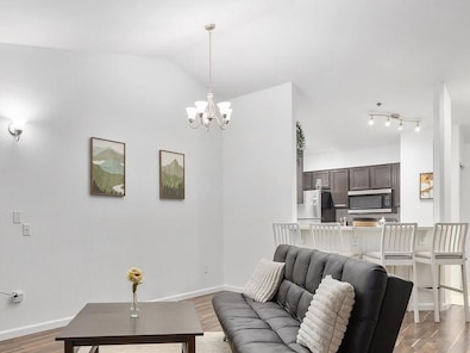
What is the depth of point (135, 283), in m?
2.545
